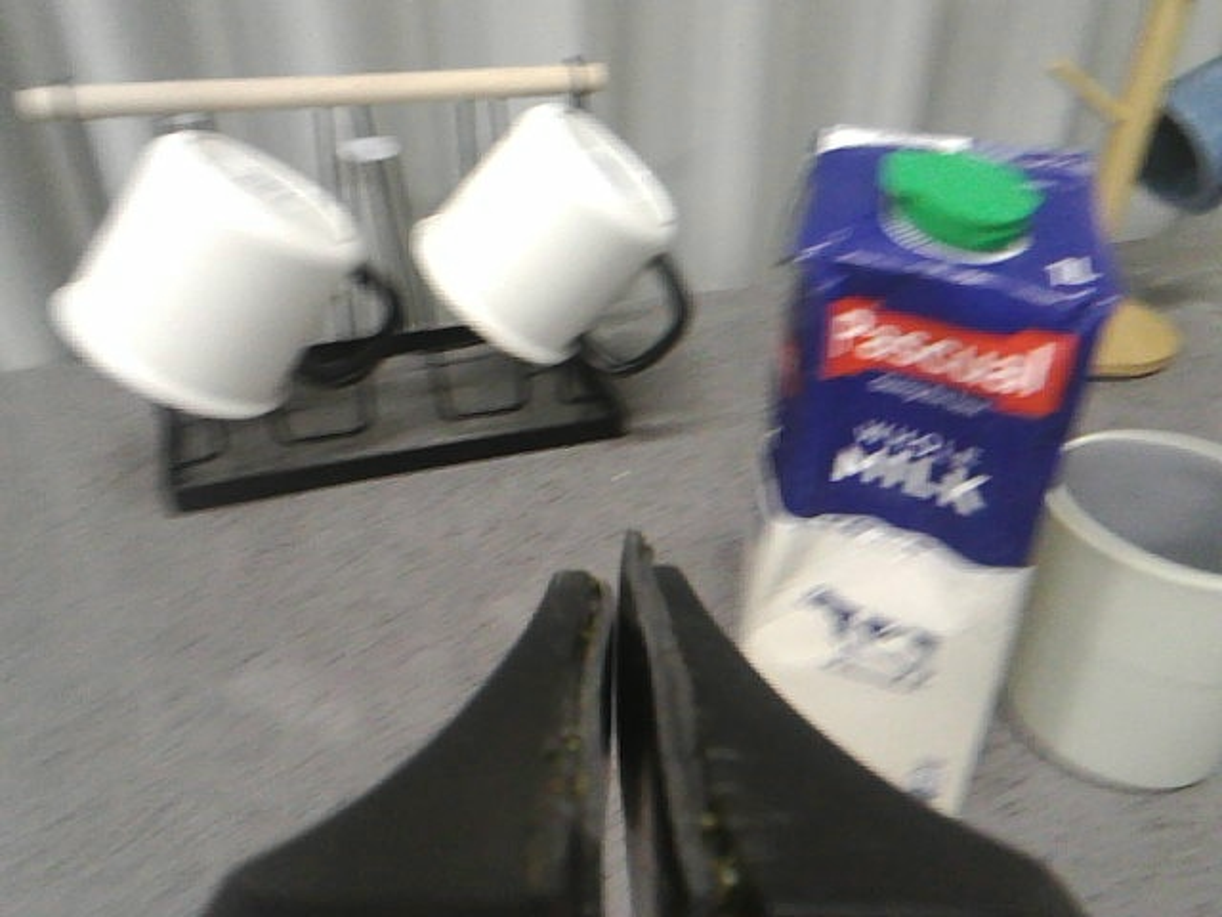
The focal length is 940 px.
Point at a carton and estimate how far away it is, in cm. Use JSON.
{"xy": [936, 461], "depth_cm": 24.0}
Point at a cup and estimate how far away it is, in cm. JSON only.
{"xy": [1137, 612], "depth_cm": 28.0}
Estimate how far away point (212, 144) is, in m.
0.367
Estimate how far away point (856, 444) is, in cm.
24.5
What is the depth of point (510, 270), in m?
0.418
